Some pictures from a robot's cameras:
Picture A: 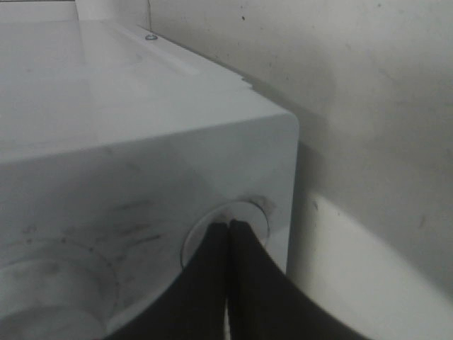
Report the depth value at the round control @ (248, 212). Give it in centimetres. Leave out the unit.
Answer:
12.7
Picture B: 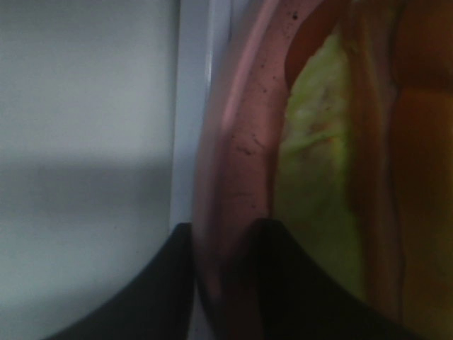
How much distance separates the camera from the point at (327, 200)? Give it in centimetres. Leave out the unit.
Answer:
11.1
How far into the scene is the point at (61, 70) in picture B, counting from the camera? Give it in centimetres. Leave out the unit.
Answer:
14.1
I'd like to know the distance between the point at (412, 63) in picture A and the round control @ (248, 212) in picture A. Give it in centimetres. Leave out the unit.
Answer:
6.9
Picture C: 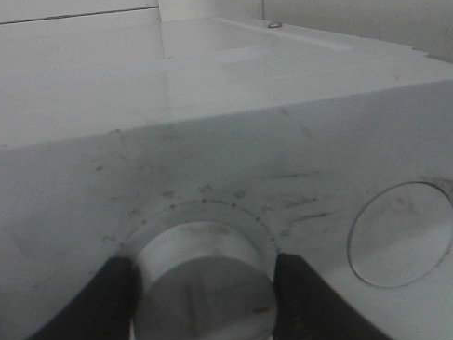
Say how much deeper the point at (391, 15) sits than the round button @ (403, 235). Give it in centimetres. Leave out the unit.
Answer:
6.9
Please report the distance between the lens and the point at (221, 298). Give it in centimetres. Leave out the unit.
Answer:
11.1
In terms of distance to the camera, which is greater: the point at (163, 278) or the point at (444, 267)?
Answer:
point at (444, 267)
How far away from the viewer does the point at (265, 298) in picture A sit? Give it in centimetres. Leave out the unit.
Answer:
7.4
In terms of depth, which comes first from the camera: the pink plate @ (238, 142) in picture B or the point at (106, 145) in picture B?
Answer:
pink plate @ (238, 142) in picture B
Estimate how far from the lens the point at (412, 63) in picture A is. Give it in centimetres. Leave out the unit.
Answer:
10.1
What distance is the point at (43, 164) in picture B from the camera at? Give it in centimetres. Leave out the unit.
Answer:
14.1
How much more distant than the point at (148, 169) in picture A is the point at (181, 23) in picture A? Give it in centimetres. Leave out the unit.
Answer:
15.5
